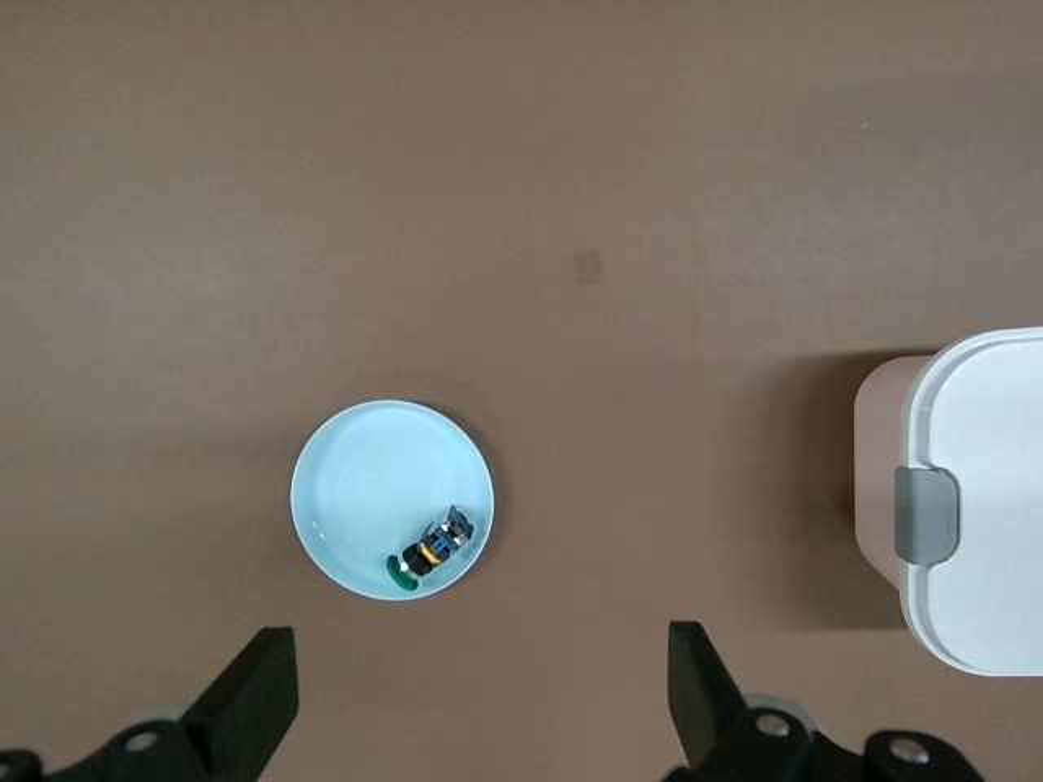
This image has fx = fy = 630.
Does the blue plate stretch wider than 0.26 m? no
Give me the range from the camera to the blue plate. 0.578 m from the camera.
